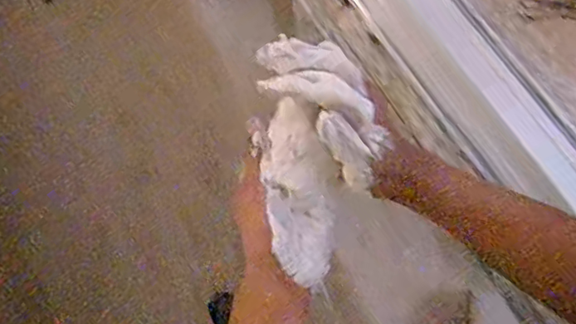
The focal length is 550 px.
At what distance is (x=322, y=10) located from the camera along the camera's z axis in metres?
0.908

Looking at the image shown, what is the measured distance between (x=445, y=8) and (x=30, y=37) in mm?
1718

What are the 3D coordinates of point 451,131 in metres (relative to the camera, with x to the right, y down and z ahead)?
(0.225, -0.042, 0.755)

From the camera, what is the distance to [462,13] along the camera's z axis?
2.623 feet

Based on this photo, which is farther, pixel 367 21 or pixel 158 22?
pixel 158 22

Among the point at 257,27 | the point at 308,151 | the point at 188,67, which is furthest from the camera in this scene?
the point at 188,67

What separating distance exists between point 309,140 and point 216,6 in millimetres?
1596

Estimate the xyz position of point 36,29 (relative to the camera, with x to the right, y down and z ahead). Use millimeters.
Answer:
(-918, -484, 2011)

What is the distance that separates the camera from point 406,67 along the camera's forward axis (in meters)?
0.779

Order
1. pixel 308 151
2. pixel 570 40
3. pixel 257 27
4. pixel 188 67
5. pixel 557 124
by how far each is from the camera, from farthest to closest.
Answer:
pixel 188 67, pixel 257 27, pixel 570 40, pixel 557 124, pixel 308 151

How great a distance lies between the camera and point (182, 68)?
6.869 ft

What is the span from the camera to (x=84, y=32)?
205.2 cm

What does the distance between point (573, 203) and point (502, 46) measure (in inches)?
9.70

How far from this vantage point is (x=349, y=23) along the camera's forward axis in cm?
85.6

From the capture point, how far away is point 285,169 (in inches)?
16.48

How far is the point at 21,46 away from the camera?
2.020 m

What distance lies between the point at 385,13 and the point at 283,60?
44.6cm

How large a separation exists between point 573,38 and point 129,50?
5.289ft

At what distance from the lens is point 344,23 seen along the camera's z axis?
865mm

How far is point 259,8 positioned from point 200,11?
239 mm

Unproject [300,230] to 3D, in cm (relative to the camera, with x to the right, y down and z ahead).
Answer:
(1.0, 5.3, 42.9)

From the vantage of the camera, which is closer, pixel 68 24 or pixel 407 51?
pixel 407 51

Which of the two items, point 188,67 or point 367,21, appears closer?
point 367,21
